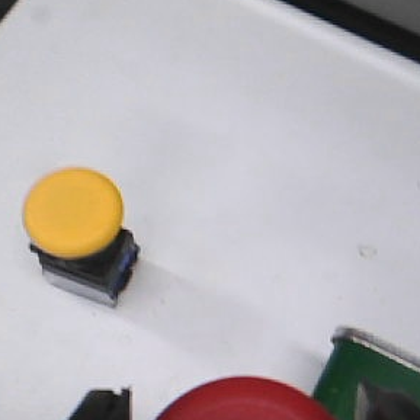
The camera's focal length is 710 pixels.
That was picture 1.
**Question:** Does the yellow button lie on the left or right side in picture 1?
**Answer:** Left.

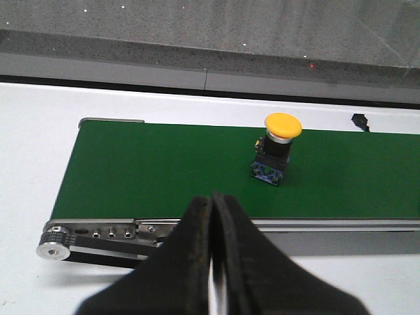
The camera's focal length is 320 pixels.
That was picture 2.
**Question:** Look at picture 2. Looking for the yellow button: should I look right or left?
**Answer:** Right.

